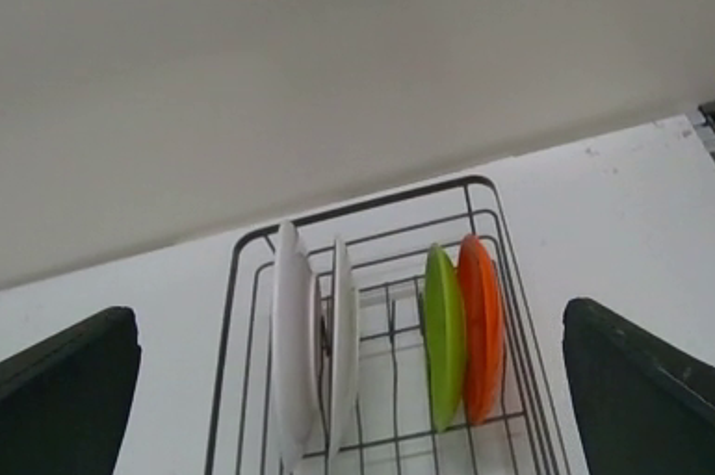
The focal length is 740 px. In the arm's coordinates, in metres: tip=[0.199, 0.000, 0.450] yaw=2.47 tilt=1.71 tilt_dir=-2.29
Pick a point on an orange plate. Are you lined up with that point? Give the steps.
Orange plate: at (476, 271)
Spot straight below the gripper: below the picture
Error right in the picture ~ -0.003 m
Error up in the picture ~ 0.284 m
Picture right, in the arm's axes = (cos(yaw), sin(yaw)) = (cos(2.47), sin(2.47)) = (-0.783, 0.622)
Picture up, in the arm's axes = (-sin(yaw), cos(yaw)) = (-0.622, -0.783)
Move = error right * picture right + error up * picture up = -0.003 * (-0.783, 0.622) + 0.284 * (-0.622, -0.783) = (-0.174, -0.224) m
New position = tip + move = (0.199, 0.000) + (-0.174, -0.224) = (0.025, -0.224) m
Distance to move = sqrt((-0.174)**2 + (-0.224)**2) = 0.284 m
Lined up (within 0.02 m)? 0.284 >= 0.02, so no
